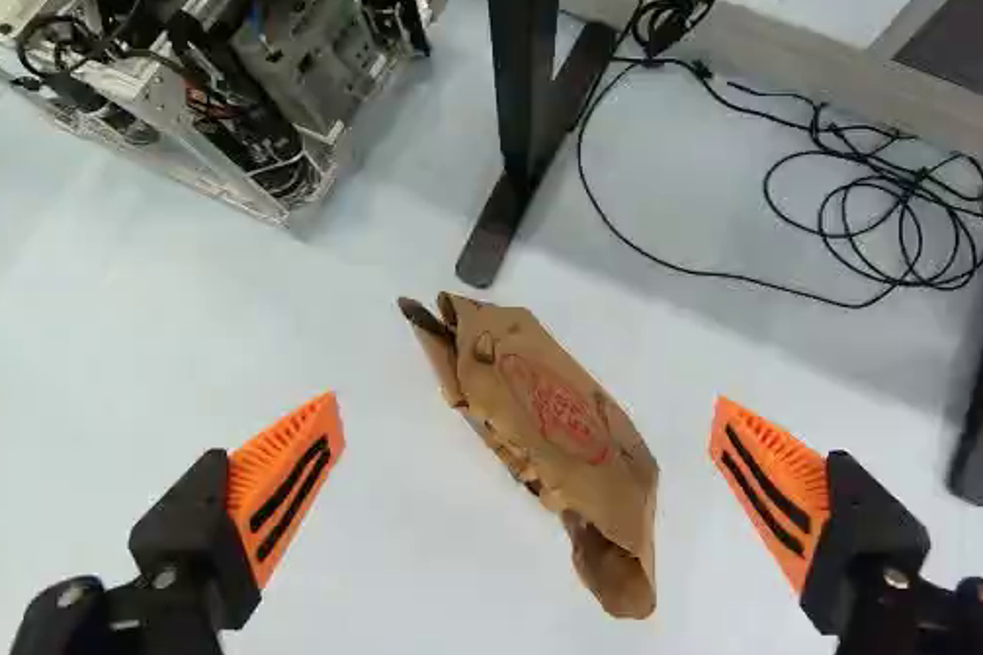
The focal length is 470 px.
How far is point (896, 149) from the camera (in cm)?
88.5
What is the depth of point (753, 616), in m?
0.699
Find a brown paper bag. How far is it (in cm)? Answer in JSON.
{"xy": [557, 436], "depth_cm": 53.1}
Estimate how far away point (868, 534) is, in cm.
11.5
